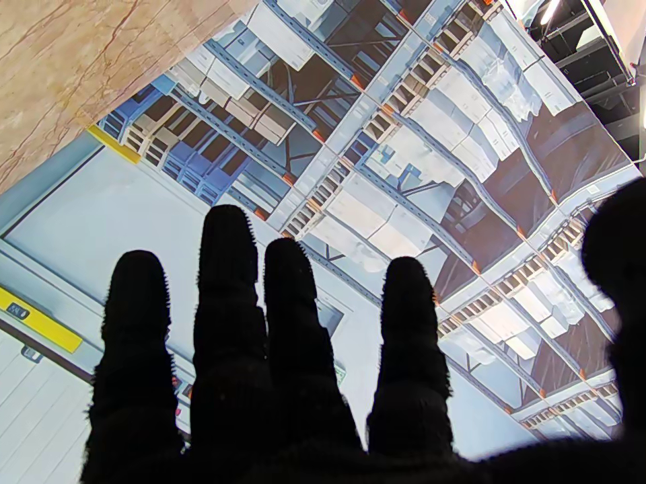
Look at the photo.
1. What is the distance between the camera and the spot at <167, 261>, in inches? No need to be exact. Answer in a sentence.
The spot at <167, 261> sits 18in from the camera.
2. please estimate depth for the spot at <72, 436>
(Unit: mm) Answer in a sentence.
The spot at <72, 436> appears at a camera distance of 370mm.
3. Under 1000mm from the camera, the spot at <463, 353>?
Yes
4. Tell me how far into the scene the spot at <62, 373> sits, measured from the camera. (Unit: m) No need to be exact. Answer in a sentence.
The spot at <62, 373> is at a depth of 0.38m.
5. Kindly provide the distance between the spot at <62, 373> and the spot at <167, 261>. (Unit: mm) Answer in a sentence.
Measured in 3D, the distance from the spot at <62, 373> to the spot at <167, 261> is 162mm.
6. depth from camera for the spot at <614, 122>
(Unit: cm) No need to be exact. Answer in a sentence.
From the viewpoint of this photo, the spot at <614, 122> is 320cm away.
